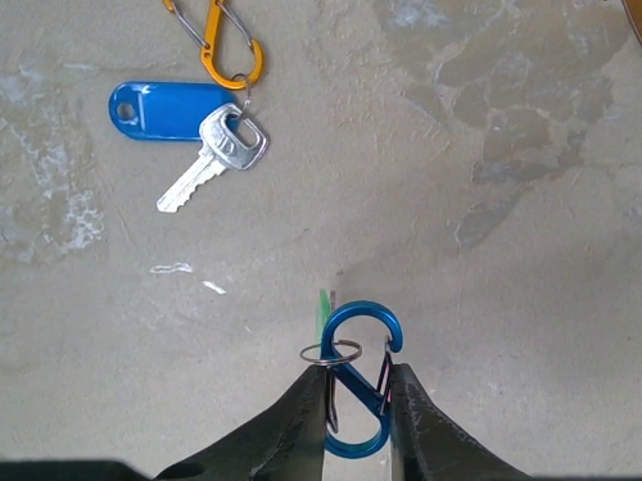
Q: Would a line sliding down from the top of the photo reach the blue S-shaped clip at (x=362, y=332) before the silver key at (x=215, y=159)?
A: No.
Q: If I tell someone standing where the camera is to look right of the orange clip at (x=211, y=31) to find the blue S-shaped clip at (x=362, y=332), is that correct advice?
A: Yes.
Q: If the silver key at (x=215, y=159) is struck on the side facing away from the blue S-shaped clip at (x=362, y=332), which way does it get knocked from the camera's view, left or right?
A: Right.
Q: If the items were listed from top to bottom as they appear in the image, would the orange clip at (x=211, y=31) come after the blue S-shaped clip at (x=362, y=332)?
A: No.
